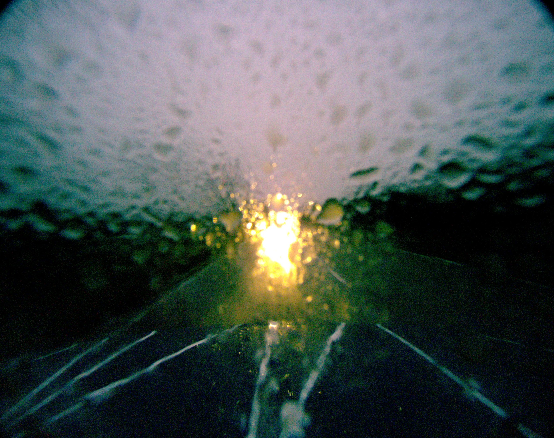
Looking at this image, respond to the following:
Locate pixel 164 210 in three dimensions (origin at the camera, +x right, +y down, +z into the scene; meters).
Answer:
(-8.67, -0.61, 15.45)

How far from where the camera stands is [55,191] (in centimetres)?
662

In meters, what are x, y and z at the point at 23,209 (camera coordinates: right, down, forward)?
(-8.21, -0.30, 6.48)

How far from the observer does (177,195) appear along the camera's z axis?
592 inches

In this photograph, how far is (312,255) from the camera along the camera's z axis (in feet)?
29.7

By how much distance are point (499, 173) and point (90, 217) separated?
58.3 feet

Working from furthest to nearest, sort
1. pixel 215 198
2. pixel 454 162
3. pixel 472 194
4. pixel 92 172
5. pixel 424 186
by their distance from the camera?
pixel 215 198, pixel 454 162, pixel 424 186, pixel 472 194, pixel 92 172

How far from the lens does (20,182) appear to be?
6.09 m

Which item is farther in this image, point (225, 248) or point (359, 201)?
point (359, 201)

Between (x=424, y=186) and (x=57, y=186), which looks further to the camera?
(x=424, y=186)

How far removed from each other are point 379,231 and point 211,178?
17900mm

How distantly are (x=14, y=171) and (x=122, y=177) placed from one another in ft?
21.1

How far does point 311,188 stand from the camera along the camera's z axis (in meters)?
2.30

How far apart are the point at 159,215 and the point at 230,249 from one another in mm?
5982

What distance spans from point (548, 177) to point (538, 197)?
2.50 feet

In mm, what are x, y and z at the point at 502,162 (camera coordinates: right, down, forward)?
(10089, -2519, 9188)

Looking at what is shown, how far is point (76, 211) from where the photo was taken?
270 inches

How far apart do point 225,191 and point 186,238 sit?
33.0 feet

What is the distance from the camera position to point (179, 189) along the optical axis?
45.3 ft

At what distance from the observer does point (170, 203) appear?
14.5 meters

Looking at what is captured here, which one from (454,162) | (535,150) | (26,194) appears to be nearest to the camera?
(26,194)

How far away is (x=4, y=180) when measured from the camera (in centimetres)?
601
